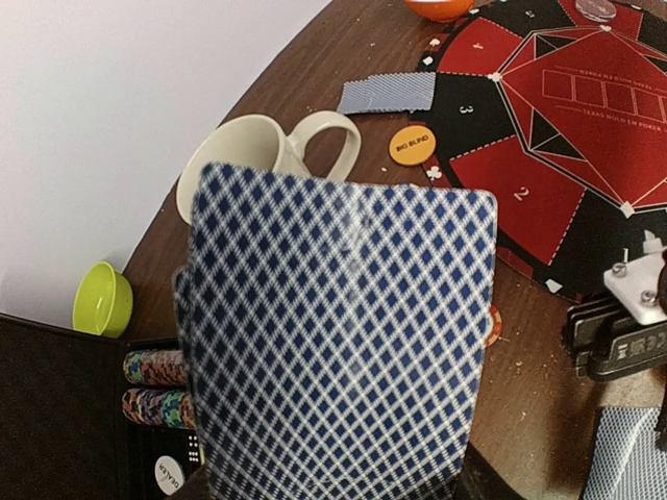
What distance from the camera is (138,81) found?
36.4 centimetres

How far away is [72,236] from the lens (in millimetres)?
377

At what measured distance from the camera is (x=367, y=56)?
41.9cm

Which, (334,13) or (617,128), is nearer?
(617,128)

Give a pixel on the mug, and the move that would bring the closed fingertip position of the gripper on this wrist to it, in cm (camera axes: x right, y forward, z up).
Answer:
[250, 156], offset (-7.6, 17.5, 13.6)

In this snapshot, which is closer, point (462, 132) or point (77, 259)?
point (462, 132)

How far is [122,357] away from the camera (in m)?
0.34

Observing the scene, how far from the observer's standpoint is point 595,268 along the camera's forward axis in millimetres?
239

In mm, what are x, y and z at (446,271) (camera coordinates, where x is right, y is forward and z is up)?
(19, 61, -2)

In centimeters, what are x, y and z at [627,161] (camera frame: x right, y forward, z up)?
(27.4, 25.2, 9.5)

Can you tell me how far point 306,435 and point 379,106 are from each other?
378 millimetres

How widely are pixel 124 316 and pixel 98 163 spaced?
203 millimetres

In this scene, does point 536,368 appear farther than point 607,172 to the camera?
No

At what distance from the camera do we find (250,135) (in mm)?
250

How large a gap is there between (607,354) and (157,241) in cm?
49.1

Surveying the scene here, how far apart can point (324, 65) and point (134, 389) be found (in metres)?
0.48

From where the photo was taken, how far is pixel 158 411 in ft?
0.95

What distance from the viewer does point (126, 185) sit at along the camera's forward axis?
41.5 cm
